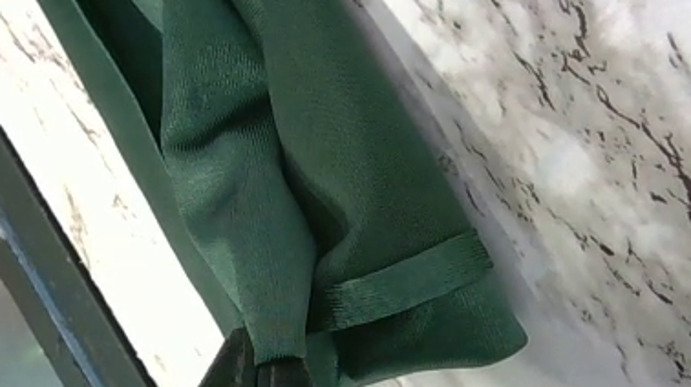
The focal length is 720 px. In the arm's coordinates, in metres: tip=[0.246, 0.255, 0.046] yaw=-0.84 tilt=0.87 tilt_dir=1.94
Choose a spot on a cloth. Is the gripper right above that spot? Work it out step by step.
Cloth: at (311, 216)
Spot straight below the gripper: (371, 282)
Offset right in the image ≈ 0.004 m
Offset up in the image ≈ 0.030 m
Image right, in the arm's axes = (cos(yaw), sin(yaw)) = (cos(-0.84), sin(-0.84)) = (0.667, -0.745)
Image up, in the arm's axes = (-sin(yaw), cos(yaw)) = (0.745, 0.667)
Move = offset right * image right + offset up * image up = 0.004 * (0.667, -0.745) + 0.030 * (0.745, 0.667) = (0.025, 0.017) m
Target = tip + move = (0.246, 0.255) + (0.025, 0.017) = (0.271, 0.272) m
Length of the move = sqrt(0.025^2 + 0.017^2) = 0.030 m
Lined up (within 0.02 m)? 0.030 >= 0.02, so no
